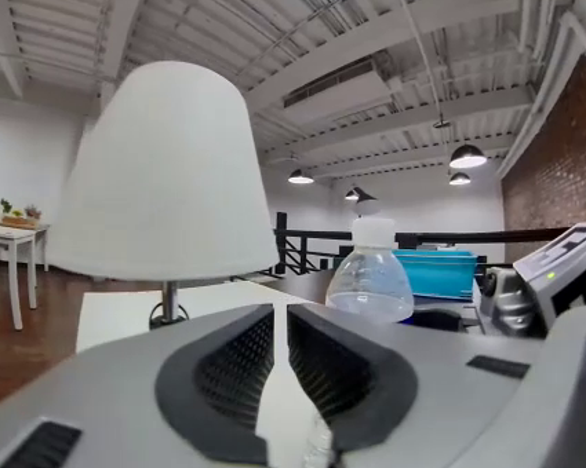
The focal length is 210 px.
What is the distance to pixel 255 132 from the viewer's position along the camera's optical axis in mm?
3641

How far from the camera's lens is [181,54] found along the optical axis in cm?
153.3

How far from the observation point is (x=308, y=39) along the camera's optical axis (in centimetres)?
149.1

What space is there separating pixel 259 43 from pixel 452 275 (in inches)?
93.90

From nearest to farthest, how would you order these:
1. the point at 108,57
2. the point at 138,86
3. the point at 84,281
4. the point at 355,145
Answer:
the point at 138,86, the point at 108,57, the point at 84,281, the point at 355,145

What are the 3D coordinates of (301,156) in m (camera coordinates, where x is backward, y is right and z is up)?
(-4.309, 0.201, 1.692)

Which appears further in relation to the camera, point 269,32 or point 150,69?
point 269,32

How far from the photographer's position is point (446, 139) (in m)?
3.315

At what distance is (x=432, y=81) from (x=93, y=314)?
296.8 cm

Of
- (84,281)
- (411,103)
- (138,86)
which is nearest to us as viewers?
(138,86)

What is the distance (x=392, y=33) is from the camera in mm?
1165

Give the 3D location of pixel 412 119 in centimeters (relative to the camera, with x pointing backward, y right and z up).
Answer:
(-262.9, 185.2, 166.6)

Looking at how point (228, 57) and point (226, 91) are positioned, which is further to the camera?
point (228, 57)

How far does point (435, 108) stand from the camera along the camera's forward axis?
2.398 metres

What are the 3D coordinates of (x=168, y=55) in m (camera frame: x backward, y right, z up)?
(-1.515, -1.336, 1.924)

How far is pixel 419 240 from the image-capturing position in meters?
1.270

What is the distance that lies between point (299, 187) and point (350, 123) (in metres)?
2.231

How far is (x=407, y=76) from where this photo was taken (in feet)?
5.928

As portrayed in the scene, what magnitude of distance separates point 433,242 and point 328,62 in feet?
6.018

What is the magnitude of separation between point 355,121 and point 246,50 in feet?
7.150

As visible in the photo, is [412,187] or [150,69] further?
[412,187]

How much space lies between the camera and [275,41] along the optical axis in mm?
1516

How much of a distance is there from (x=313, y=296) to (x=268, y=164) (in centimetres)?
430.6
